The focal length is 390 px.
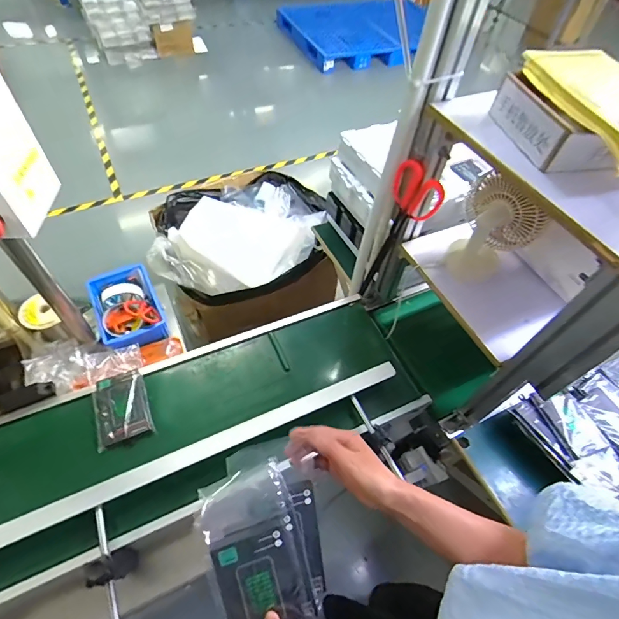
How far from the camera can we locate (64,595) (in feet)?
2.209

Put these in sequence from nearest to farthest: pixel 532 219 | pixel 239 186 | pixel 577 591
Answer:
pixel 577 591 → pixel 532 219 → pixel 239 186

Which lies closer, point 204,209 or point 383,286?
point 383,286

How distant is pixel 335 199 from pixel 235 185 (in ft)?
1.858

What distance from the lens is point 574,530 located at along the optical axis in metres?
0.363

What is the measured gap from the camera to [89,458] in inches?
25.99

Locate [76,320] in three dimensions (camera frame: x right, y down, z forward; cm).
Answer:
(-48.0, 2.3, 79.3)

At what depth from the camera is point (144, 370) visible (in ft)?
2.519

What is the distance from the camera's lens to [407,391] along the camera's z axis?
2.584ft

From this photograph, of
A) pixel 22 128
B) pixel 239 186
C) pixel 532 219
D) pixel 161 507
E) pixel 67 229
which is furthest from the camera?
pixel 67 229

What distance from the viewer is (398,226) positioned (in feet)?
2.528

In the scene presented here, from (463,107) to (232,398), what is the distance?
2.125 ft

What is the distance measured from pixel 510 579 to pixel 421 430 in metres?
0.651

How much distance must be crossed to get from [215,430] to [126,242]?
1.916m

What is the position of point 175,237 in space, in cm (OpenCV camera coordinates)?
(-41.9, -22.4, 120.6)

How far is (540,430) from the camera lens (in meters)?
0.728

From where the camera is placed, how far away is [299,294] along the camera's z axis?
1.197 m

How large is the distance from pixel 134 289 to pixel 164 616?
790mm

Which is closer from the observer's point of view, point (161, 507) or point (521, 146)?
point (521, 146)

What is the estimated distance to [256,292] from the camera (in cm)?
115.5

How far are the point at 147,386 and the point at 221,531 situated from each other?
0.392 m

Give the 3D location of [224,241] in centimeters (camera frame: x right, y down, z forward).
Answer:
(-28.8, -23.2, 130.8)

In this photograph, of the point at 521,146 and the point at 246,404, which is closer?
the point at 521,146
